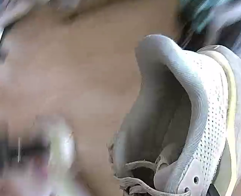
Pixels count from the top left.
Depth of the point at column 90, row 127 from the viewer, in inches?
20.4 in.
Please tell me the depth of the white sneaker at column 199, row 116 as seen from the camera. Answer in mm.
105 mm.
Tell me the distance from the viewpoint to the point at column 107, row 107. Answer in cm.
50.3 cm.
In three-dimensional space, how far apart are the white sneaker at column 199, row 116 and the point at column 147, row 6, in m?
0.456 m.
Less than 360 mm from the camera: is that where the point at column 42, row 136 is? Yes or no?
No.
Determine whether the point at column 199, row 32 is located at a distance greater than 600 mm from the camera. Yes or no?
No.
